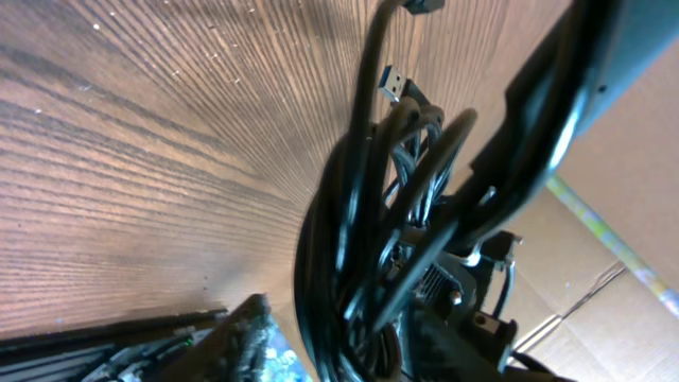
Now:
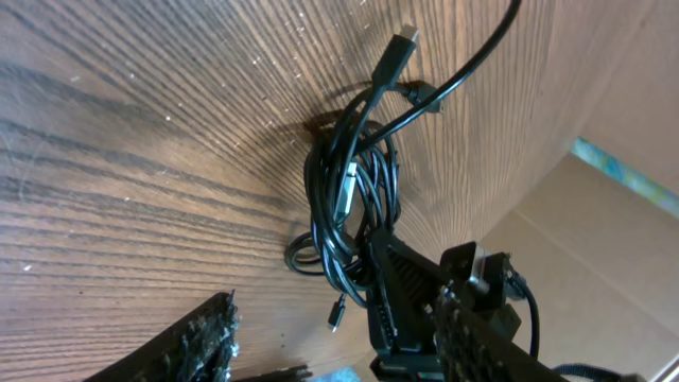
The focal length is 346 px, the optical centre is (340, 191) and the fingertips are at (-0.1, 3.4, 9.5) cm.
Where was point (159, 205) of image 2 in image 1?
[79, 125]
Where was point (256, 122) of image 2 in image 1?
[199, 52]
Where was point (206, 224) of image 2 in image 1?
[132, 154]
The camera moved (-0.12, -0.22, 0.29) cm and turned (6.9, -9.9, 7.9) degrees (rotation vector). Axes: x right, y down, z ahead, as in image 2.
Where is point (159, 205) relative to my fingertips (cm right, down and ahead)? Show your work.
Same point in image 1: (79, 125)
Lens distortion: small
With the camera's turn undone = (79, 125) rotated by (-6.9, 9.9, -7.9) degrees = (161, 200)
Parallax in y = 200 - 205 = -5 px, too small to triangulate
Estimated depth: about 16.0 cm
Right of the camera = (x - centre x) * depth / focal length = (159 - 340) * 16.0 / 346 = -8.4 cm
Down from the camera = (y - centre y) * depth / focal length = (205 - 191) * 16.0 / 346 = 0.6 cm
From the fingertips = (right, down, depth) - fingertips = (-8.4, 0.6, 16.0) - (-0.1, 3.4, 9.5) = (-8.3, -2.8, 6.5) cm
Would the fingertips close on that exact spot? no
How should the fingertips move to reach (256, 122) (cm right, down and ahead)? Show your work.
Same point in image 1: (199, 52)
Lens distortion: small
With the camera's turn undone = (199, 52) rotated by (-6.9, 9.9, -7.9) degrees = (255, 119)
Parallax in y = 119 - 122 = -3 px, too small to triangulate
Estimated depth: about 16.5 cm
Right of the camera = (x - centre x) * depth / focal length = (256 - 340) * 16.5 / 346 = -4.0 cm
Down from the camera = (y - centre y) * depth / focal length = (122 - 191) * 16.5 / 346 = -3.3 cm
From the fingertips = (right, down, depth) - fingertips = (-4.0, -3.3, 16.5) - (-0.1, 3.4, 9.5) = (-3.9, -6.7, 7.0) cm
Would the fingertips close on that exact spot? no
